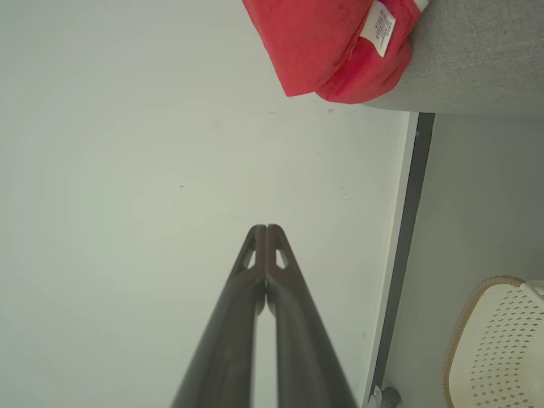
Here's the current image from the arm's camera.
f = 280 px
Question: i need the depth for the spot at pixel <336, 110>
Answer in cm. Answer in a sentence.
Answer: The depth is 60.8 cm.

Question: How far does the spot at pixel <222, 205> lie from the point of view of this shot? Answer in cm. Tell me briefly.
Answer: Approximately 65.6 cm.

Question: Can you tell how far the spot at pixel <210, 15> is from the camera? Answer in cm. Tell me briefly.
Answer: 52.5 cm, roughly.

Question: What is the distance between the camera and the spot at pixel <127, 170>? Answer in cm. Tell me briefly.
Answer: Roughly 60.2 cm from the viewpoint.

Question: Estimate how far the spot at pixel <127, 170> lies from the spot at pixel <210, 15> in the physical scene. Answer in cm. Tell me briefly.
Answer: Best guess: 34.2 cm.

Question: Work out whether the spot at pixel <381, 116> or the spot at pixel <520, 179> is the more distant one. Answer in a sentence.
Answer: The spot at pixel <381, 116> is farther.

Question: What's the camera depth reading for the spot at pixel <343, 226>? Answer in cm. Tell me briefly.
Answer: Somewhere near 71.5 cm.

